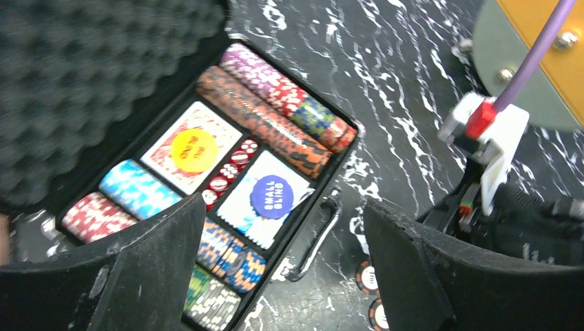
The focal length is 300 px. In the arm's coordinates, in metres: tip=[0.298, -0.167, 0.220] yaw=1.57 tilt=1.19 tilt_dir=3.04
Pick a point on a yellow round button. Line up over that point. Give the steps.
Yellow round button: at (193, 147)
Spot straight below the gripper: (244, 234)
Error right in the picture ~ -0.058 m
Error up in the picture ~ 0.088 m
Picture right, in the arm's axes = (cos(yaw), sin(yaw)) = (cos(1.57), sin(1.57)) = (0.001, 1.000)
Picture up, in the arm's axes = (-sin(yaw), cos(yaw)) = (-1.000, 0.001)
Move = error right * picture right + error up * picture up = -0.058 * (0.001, 1.000) + 0.088 * (-1.000, 0.001) = (-0.088, -0.058) m
New position = tip + move = (0.298, -0.167) + (-0.088, -0.058) = (0.210, -0.225) m
Distance to move = sqrt((-0.088)**2 + (-0.058)**2) = 0.105 m
Already lined up (within 0.02 m)? 0.105 >= 0.02, so no
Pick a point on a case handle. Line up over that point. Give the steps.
Case handle: at (295, 274)
Spot straight below the gripper: (244, 234)
Error right in the picture ~ 0.060 m
Error up in the picture ~ -0.041 m
Picture right, in the arm's axes = (cos(yaw), sin(yaw)) = (cos(1.57), sin(1.57)) = (0.001, 1.000)
Picture up, in the arm's axes = (-sin(yaw), cos(yaw)) = (-1.000, 0.001)
Move = error right * picture right + error up * picture up = 0.060 * (0.001, 1.000) + (-0.041) * (-1.000, 0.001) = (0.041, 0.060) m
New position = tip + move = (0.298, -0.167) + (0.041, 0.060) = (0.339, -0.107) m
Distance to move = sqrt(0.041**2 + 0.060**2) = 0.073 m
Already lined up (within 0.02 m)? 0.073 >= 0.02, so no
